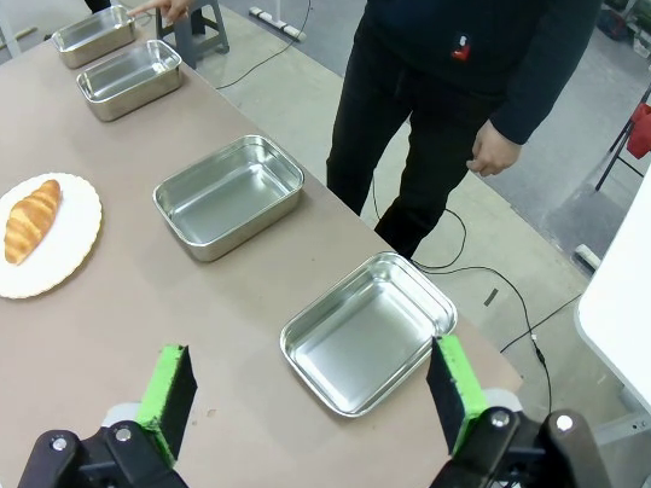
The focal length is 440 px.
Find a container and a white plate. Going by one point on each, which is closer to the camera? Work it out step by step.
Container: at (366, 333), depth ≈ 51.0 cm
White plate: at (71, 237), depth ≈ 57.6 cm
Compare the depths: 51.0 < 57.6
Closer: container
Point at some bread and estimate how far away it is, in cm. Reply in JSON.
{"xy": [30, 219], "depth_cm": 55.4}
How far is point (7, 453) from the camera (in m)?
0.406
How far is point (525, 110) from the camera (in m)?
0.585
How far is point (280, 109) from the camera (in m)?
2.089
